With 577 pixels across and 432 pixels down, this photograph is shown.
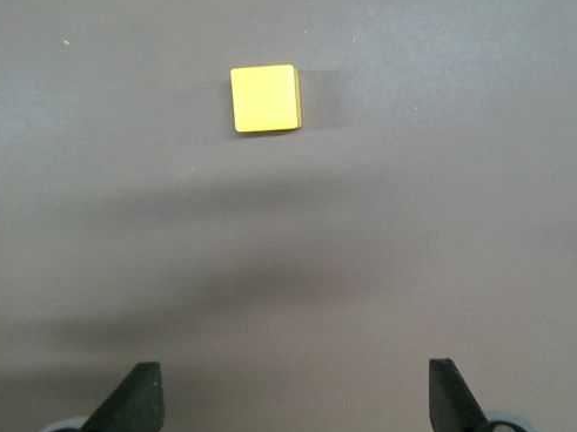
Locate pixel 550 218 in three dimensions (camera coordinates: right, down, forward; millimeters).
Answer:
(238, 3, 394)

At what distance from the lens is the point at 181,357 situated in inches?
18.22

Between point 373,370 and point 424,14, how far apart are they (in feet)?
1.09

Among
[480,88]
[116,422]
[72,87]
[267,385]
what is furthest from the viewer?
[267,385]

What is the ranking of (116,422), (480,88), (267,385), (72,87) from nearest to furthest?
1. (116,422)
2. (480,88)
3. (72,87)
4. (267,385)

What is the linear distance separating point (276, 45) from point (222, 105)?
70mm

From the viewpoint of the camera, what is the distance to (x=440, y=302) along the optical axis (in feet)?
1.39

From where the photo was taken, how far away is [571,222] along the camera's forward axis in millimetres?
393

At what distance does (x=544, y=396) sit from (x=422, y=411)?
0.12 meters

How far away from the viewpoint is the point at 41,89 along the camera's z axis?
41.9cm

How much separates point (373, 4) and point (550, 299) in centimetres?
31.5

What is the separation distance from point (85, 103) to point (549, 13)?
1.345 ft

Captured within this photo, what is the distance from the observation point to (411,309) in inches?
16.80

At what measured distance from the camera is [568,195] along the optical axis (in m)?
0.39

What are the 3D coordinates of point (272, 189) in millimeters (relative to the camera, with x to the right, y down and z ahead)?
(-14, -24, 416)

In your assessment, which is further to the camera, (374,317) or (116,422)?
(374,317)

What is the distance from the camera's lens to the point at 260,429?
0.47 m

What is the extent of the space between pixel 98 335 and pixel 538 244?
1.418ft

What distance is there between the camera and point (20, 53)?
16.28 inches

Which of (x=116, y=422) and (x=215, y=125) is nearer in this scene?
(x=116, y=422)

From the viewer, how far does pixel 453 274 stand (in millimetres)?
415

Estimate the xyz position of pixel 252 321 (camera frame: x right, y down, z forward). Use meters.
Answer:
(-0.034, 0.101, 0.447)

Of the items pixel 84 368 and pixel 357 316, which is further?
pixel 84 368
